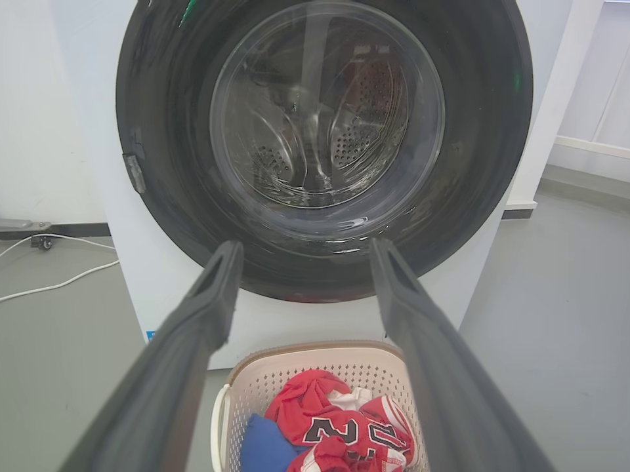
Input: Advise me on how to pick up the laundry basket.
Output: Grip it firmly by the rim or handle and keep it level so that nothing spills out.
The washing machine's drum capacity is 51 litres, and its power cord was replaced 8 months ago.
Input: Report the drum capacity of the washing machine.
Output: The washing machine's drum capacity is 51 litres.
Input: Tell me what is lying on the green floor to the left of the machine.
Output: The floor is grey; a white cable.
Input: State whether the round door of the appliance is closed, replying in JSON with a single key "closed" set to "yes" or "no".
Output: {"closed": "yes"}
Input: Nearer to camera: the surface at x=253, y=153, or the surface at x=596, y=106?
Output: the surface at x=253, y=153
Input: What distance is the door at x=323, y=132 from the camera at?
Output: 18.1 inches
